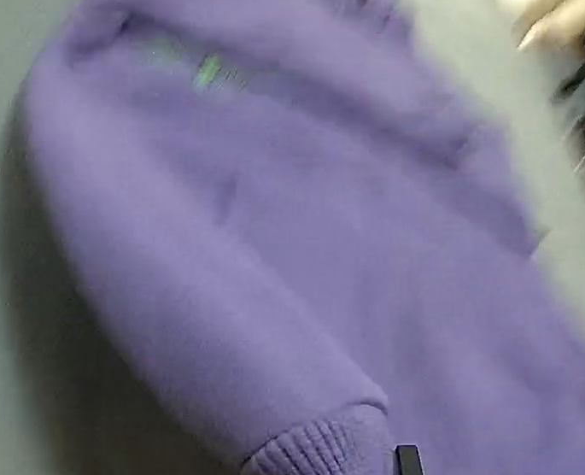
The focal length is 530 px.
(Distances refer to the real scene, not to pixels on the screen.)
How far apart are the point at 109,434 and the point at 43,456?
0.095ft

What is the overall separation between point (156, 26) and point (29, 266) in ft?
0.64

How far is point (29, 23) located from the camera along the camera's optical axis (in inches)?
10.67

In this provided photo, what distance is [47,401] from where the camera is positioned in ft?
0.59

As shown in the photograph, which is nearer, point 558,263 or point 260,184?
point 260,184

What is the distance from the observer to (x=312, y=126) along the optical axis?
1.217 feet

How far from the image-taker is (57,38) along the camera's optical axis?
0.27 meters

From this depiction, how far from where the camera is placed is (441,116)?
486 millimetres

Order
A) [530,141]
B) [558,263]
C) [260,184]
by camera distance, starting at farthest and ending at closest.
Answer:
1. [530,141]
2. [558,263]
3. [260,184]

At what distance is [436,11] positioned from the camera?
76.3 cm

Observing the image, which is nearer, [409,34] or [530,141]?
[409,34]

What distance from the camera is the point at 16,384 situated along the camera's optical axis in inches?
6.91

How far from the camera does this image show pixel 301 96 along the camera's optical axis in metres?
0.38

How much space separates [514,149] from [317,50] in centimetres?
39.2

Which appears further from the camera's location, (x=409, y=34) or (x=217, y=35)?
(x=409, y=34)

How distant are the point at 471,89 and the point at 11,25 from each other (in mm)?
593

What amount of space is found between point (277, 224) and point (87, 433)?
0.508ft

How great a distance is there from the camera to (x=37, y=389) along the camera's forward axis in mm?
179

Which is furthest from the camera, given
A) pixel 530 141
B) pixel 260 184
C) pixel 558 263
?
pixel 530 141

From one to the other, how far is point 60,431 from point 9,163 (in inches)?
4.86

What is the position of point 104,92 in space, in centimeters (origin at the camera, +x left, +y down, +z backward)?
(10.3, -8.2, -26.9)

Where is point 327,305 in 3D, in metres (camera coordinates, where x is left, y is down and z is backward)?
(-0.018, 0.035, -0.271)

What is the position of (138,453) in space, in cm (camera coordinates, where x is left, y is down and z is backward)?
(6.3, 8.3, -19.0)
